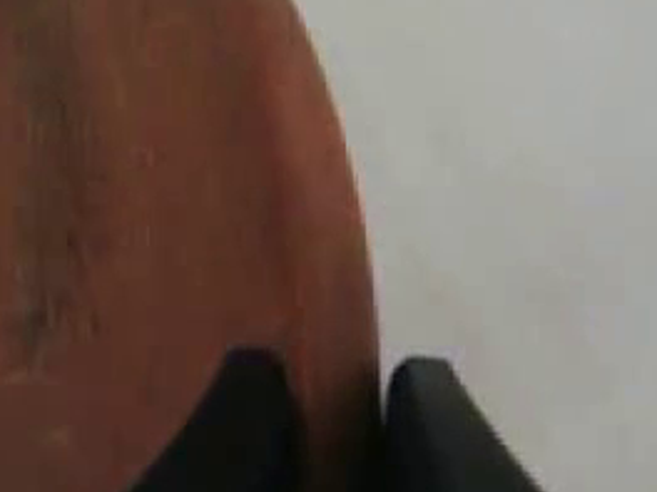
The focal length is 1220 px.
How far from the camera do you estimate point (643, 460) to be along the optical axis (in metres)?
0.371

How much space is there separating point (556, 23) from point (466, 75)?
0.111ft

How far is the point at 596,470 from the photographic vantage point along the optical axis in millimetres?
367

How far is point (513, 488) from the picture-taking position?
9.3cm

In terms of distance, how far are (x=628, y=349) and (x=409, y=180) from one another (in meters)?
0.084

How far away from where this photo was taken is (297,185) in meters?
0.109

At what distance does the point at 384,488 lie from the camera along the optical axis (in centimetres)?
11.6

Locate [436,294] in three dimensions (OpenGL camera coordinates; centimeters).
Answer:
(3.1, -1.4, -35.5)

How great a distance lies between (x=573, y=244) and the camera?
1.205 ft

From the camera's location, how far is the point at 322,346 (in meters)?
0.106

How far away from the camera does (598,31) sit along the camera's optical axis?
14.62 inches

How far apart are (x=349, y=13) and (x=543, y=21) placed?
0.061 metres

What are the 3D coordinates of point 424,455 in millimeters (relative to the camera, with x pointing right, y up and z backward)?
(7, -16, -98)

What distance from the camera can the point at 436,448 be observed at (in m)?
0.098

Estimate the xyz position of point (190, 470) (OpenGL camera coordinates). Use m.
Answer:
(-0.010, -0.017, -0.093)
